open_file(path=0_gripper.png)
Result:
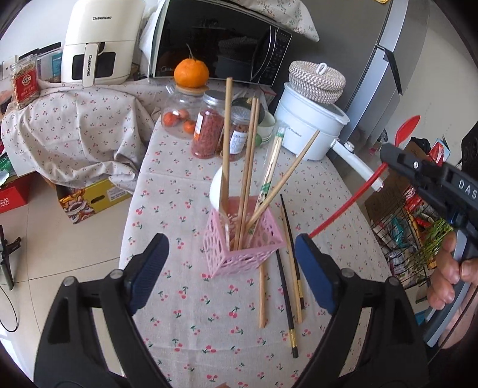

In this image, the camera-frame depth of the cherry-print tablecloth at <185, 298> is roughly 20.7 centimetres.
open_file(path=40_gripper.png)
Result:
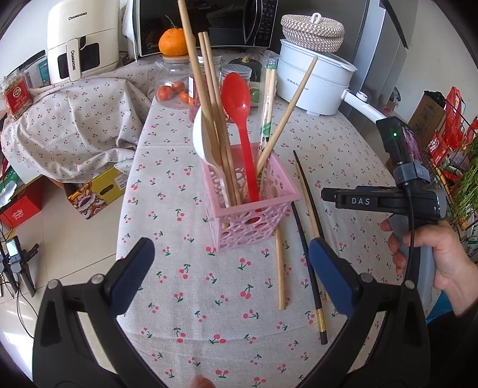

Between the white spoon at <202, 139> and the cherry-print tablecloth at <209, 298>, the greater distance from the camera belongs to the cherry-print tablecloth.
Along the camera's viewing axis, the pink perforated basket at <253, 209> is 13.9 centimetres out.
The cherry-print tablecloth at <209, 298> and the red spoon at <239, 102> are 20.4 centimetres apart.
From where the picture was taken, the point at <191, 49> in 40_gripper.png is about 9.7 centimetres away.
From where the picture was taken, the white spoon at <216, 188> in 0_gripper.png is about 18.1 centimetres away.
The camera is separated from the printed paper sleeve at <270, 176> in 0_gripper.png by 22.2 centimetres.
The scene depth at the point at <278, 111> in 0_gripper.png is 51.6 centimetres.
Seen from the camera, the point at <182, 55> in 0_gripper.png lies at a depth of 38.6 centimetres.
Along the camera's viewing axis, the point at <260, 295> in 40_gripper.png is 18.2 centimetres out.
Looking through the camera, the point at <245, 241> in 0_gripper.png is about 23.2 centimetres away.
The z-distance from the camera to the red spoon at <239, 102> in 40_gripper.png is 15.5 centimetres.
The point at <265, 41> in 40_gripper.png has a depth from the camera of 48.2 centimetres.
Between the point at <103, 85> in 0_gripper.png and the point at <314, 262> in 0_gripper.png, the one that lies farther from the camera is the point at <103, 85> in 0_gripper.png.
